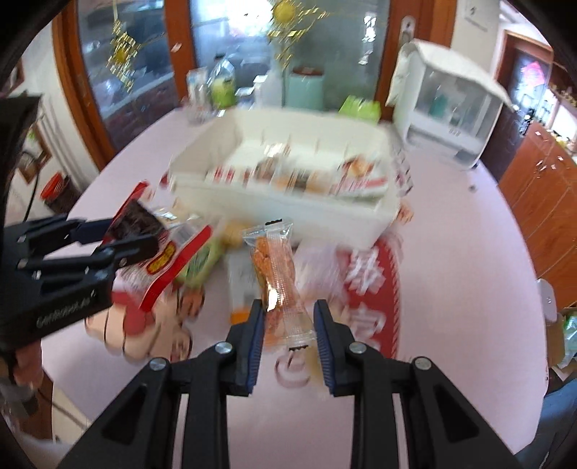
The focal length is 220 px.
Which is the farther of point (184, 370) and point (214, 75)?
point (214, 75)

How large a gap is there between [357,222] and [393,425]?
0.719 feet

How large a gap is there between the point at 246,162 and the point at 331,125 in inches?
7.16

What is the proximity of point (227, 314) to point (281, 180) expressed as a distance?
199 millimetres

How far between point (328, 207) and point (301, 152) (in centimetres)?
24.7

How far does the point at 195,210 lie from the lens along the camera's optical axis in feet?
1.009

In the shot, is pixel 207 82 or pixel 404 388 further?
pixel 207 82

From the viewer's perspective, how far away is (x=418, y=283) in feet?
0.882

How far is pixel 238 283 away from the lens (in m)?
0.246

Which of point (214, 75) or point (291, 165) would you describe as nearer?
point (291, 165)

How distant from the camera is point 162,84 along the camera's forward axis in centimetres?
119.1

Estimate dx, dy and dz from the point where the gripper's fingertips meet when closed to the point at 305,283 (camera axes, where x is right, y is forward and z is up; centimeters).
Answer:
(1.5, 9.6, 0.1)

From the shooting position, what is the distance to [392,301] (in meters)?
0.255

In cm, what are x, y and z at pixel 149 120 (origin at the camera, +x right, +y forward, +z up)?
(-109.2, 125.2, 100.3)

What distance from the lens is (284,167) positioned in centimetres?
34.4

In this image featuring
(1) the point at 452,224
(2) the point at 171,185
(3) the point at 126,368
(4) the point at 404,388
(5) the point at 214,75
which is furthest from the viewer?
(5) the point at 214,75

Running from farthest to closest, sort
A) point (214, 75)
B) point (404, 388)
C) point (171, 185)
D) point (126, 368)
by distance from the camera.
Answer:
point (214, 75)
point (171, 185)
point (126, 368)
point (404, 388)

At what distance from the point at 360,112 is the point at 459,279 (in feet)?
1.416

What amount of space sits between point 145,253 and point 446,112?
0.624m

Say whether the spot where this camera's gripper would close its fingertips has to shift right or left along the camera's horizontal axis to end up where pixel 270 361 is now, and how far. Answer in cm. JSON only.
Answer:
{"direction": "left", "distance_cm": 2.2}

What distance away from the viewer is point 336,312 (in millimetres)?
215

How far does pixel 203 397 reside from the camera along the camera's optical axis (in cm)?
4.9

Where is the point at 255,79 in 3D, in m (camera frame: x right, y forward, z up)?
(-0.100, 0.506, 0.498)

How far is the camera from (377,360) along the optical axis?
64 mm

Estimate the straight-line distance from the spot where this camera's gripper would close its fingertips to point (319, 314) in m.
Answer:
0.029

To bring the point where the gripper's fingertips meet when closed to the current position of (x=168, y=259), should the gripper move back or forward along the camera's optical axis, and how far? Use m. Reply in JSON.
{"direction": "forward", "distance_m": 0.032}

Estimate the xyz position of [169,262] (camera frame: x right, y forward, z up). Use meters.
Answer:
(-0.098, 0.161, -0.011)
